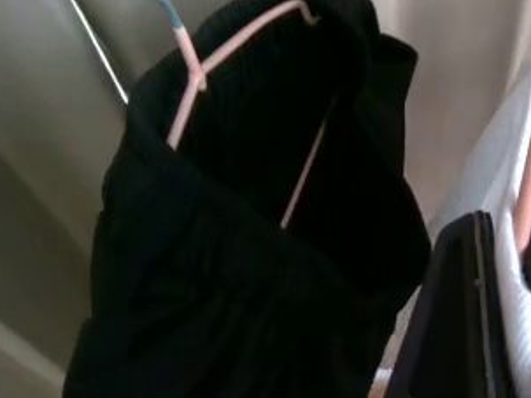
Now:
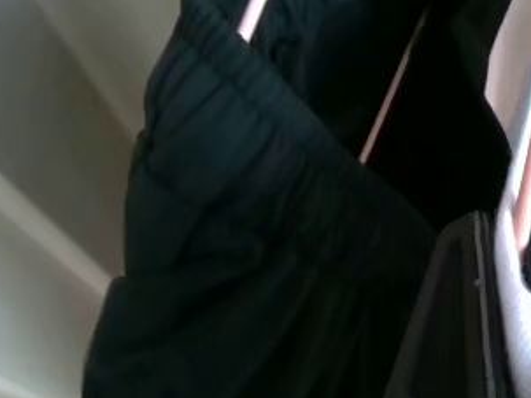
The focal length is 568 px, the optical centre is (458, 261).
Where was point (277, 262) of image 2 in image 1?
[229, 321]
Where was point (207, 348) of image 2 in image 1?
[184, 391]
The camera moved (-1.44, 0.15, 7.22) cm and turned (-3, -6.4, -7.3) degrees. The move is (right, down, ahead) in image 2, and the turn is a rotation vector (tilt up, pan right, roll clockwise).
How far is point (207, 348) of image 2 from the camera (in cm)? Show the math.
Same point in image 1: (184, 391)
Lens distortion: small
With the camera's turn undone = (184, 391) rotated by (3, 6.4, 7.3) degrees = (249, 325)
Shift in x = 249 − 207 = 42 px
Pixels from centre = 249 − 458 = -209 px
Depth = (focal length × move right − pixels from centre × move ahead) ÷ shift = (568 × (-1.44) − (-209) × 7.22) ÷ 42 = (-817.92 − (-1508.98)) ÷ 42 = 691.06 ÷ 42 = 16.5 cm
